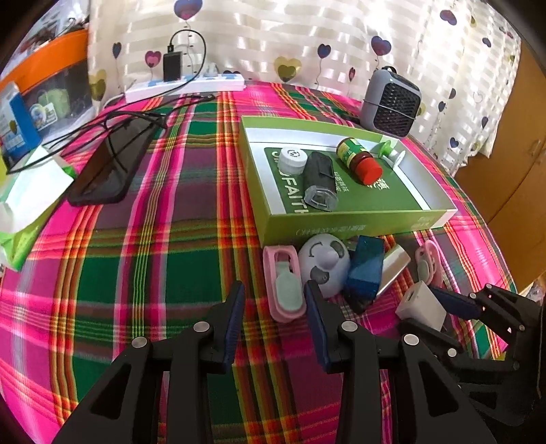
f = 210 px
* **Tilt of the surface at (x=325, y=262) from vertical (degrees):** 73°
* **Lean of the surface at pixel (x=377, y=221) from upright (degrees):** 1°
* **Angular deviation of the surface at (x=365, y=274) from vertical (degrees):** 68°
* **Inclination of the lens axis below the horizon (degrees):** 50°
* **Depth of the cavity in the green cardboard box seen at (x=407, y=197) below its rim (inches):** 1.3 inches
